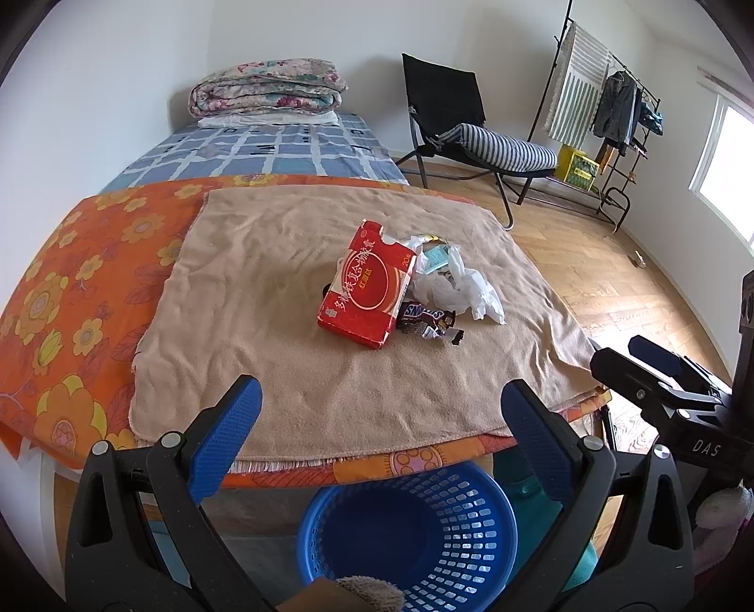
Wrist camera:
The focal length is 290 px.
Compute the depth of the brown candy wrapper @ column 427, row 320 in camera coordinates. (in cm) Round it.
34 cm
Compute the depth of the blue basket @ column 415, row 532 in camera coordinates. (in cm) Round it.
40 cm
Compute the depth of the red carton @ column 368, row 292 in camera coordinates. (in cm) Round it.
33 cm
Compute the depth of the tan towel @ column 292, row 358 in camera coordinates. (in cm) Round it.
30 cm
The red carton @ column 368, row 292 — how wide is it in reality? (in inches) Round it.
3 in
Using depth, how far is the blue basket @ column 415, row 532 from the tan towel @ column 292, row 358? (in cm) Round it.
41 cm
